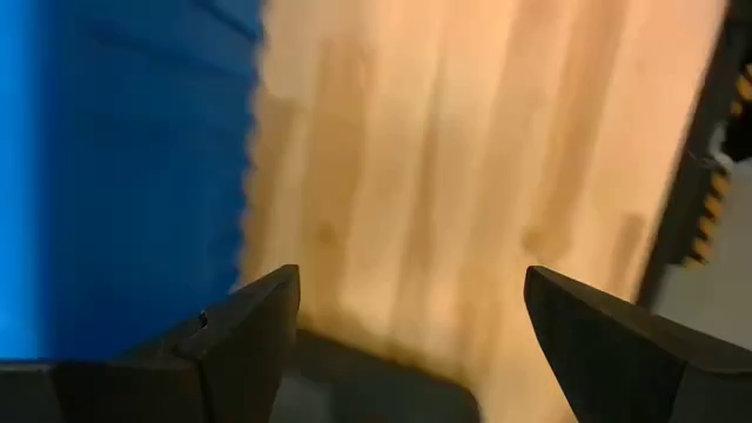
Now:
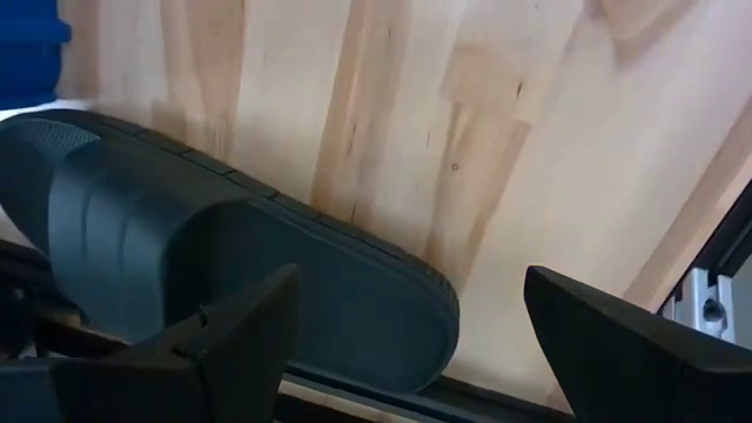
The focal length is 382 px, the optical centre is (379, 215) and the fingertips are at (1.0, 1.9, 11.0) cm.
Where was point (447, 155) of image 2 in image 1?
[462, 324]
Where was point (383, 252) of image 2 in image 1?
[430, 376]
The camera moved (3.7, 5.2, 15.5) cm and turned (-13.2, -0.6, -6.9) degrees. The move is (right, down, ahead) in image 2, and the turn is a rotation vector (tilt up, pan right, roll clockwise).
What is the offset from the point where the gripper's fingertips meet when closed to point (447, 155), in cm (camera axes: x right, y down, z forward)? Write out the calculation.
In image 1: (462, 324)
Lens distortion: small
Corrected for the turn = (462, 324) rotated by (13.2, 0.6, 6.9) degrees = (455, 242)
Shift in y = 242 - 155 = 87 px
Pixels from centre = 242 - 215 = 27 px
Depth = (focal length * move down - pixels from centre * move ahead) / shift = (382 * 5.2 - 27 * 15.5) / 87 = (1986.4 - 418.5) / 87 = 1567.9 / 87 = 18.0 cm
Right of the camera = (x - centre x) * depth / focal length = (447 - 379) * 18.0 / 382 = 3.2 cm
Down from the camera = (y - centre y) * depth / focal length = (155 - 215) * 18.0 / 382 = -2.8 cm
Offset = (right, down, depth) - fingertips = (3.2, -2.8, 18.0) - (1.0, 1.9, 11.0) = (2.2, -4.7, 7.0) cm
Would closing now pinch that exact spot? no
